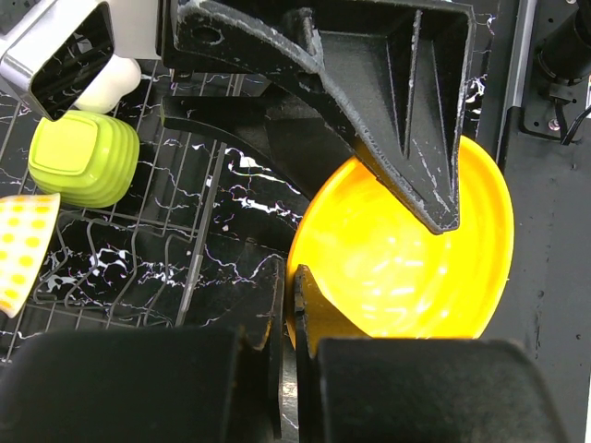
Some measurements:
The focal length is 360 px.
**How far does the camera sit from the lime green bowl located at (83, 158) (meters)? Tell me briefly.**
Close to 0.344 m.

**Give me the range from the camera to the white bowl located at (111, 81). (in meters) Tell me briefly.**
Roughly 0.384 m.

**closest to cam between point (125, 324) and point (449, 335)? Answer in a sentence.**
Point (449, 335) is nearer.

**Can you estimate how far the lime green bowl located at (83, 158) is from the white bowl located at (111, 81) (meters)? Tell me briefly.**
Approximately 0.098 m.

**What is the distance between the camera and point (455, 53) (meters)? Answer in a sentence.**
Point (455, 53) sits about 0.129 m away.

